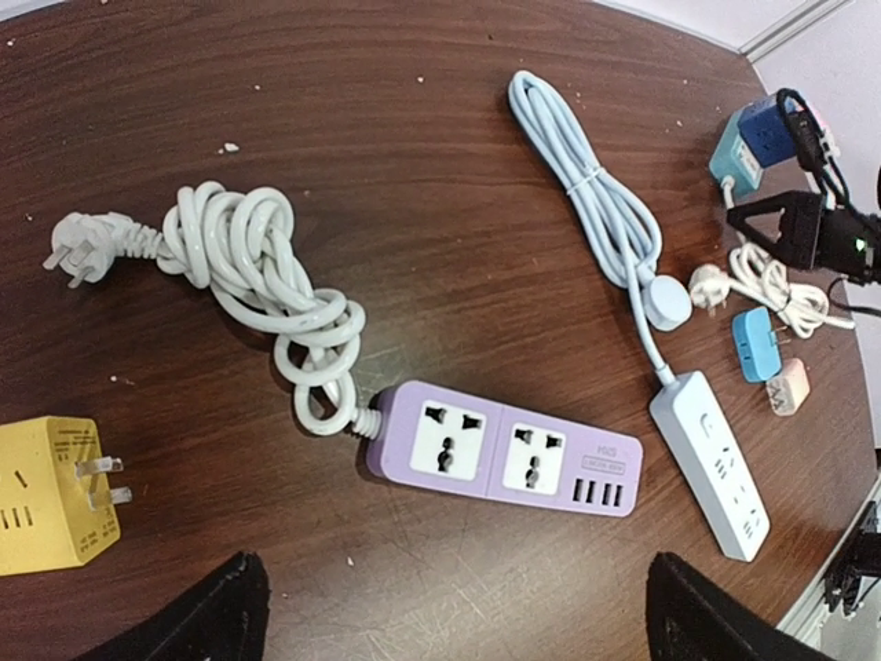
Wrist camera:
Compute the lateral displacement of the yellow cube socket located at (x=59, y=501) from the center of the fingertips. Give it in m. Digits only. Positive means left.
0.15
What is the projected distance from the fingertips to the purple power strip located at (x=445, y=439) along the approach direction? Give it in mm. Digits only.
121
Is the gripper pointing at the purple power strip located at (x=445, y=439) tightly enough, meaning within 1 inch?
No.
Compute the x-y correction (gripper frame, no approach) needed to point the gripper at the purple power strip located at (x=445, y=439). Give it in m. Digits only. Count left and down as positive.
0.01, 0.05
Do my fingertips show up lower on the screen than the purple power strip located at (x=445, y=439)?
Yes.
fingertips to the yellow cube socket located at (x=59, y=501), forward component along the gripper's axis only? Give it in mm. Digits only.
24
